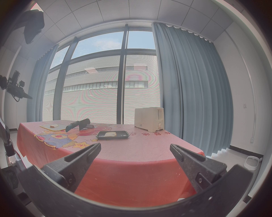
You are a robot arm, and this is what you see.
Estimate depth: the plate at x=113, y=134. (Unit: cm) ~34.0 centimetres
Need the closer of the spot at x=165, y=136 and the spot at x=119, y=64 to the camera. the spot at x=165, y=136
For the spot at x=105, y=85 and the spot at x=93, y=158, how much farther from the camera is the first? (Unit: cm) ~107.4 centimetres
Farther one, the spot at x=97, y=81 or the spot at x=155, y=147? the spot at x=97, y=81
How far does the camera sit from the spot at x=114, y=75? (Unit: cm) ~114.9 centimetres
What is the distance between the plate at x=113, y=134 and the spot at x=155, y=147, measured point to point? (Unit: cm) ~20.7 centimetres
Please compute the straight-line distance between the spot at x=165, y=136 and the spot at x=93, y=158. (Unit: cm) ~35.2 centimetres
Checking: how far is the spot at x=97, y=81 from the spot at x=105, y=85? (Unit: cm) ~17.1 centimetres
